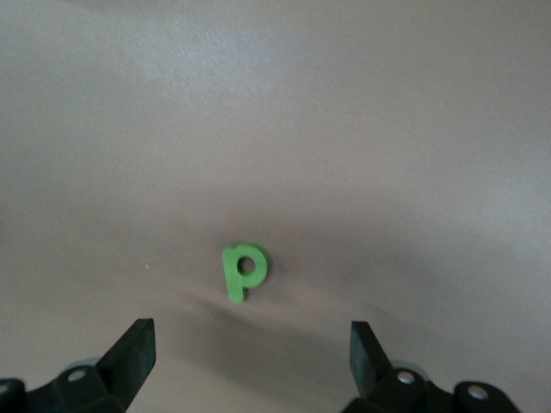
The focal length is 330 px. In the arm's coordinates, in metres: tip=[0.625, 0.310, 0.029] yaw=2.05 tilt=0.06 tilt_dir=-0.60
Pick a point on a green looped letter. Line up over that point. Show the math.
Green looped letter: at (239, 280)
Spot straight below the gripper: (261, 301)
Gap right in the picture: about -0.011 m
Gap up in the picture: about 0.017 m
Picture right, in the arm's axes = (cos(yaw), sin(yaw)) = (cos(2.05), sin(2.05)) = (-0.461, 0.887)
Picture up, in the arm's axes = (-sin(yaw), cos(yaw)) = (-0.887, -0.461)
Move = gap right * picture right + gap up * picture up = -0.011 * (-0.461, 0.887) + 0.017 * (-0.887, -0.461) = (-0.010, -0.018) m
Goal = tip + move = (0.625, 0.310) + (-0.010, -0.018) = (0.615, 0.292) m
Distance to move = sqrt((-0.010)^2 + (-0.018)^2) = 0.021 m
Lined up before moving (within 0.02 m)? 0.021 >= 0.02, so no
